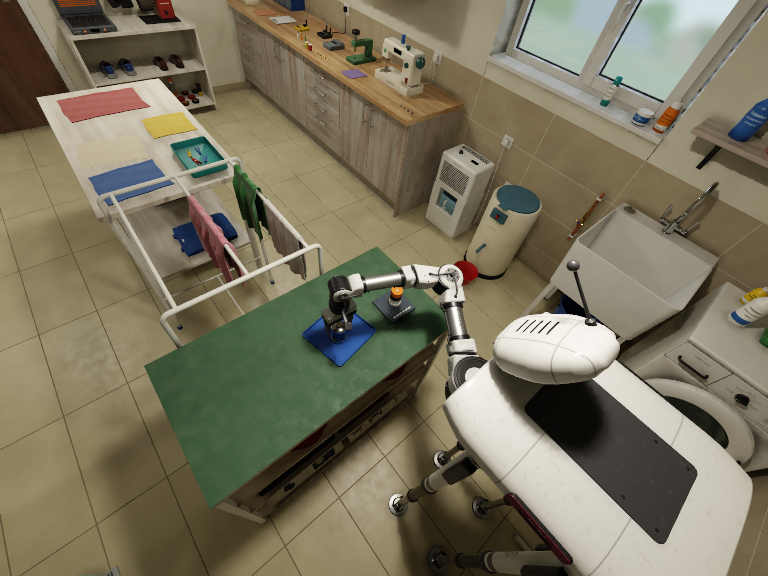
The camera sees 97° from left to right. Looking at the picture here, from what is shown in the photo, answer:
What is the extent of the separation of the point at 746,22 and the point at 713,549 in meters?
2.124

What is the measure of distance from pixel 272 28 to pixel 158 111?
1644 millimetres

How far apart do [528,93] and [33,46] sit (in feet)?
13.322

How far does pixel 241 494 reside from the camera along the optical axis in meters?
1.162

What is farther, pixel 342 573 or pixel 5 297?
pixel 5 297

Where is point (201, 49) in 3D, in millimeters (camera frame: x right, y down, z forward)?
(-1789, -2338, 3317)

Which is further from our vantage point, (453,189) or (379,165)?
(379,165)

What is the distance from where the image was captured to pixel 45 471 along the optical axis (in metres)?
1.618

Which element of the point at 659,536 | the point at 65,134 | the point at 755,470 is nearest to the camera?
the point at 659,536

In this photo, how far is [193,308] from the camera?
2.243 metres

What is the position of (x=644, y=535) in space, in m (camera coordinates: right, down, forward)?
(0.443, 0.421, 0.575)

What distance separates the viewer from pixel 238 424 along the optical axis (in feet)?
3.493

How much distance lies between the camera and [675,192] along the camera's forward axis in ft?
6.079

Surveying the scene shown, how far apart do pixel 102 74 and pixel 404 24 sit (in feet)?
9.137

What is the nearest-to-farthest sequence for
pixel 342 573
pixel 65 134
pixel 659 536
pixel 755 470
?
pixel 659 536 → pixel 342 573 → pixel 755 470 → pixel 65 134

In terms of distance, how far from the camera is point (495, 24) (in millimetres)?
2169

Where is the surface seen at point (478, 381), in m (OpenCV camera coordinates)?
(0.200, 0.198, 0.716)

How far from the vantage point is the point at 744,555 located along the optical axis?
4.365 feet

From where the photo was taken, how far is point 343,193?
3156mm

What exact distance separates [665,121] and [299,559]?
2.822 metres

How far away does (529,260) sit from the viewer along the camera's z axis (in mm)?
2796

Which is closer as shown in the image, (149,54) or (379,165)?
(379,165)

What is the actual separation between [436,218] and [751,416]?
2205 mm
